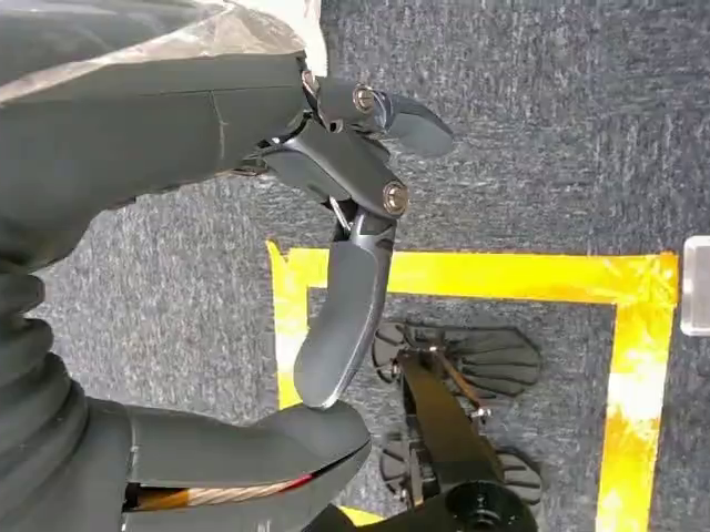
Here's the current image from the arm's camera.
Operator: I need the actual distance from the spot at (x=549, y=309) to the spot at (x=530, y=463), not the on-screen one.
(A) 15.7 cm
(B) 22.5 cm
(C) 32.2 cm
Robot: B
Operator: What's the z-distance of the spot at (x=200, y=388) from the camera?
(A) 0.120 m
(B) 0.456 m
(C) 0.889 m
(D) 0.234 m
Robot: C
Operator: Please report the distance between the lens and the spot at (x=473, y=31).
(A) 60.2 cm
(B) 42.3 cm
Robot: A
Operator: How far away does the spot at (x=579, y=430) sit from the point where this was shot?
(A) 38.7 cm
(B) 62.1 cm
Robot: B
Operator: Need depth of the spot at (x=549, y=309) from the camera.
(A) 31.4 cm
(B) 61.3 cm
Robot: B
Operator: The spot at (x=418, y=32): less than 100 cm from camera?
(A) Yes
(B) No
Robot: A
